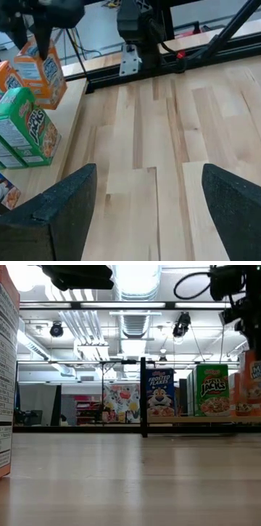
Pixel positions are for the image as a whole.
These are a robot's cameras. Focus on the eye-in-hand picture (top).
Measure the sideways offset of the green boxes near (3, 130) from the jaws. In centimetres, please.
20.0cm to the left

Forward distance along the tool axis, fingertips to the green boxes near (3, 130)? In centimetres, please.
approximately 23.6cm

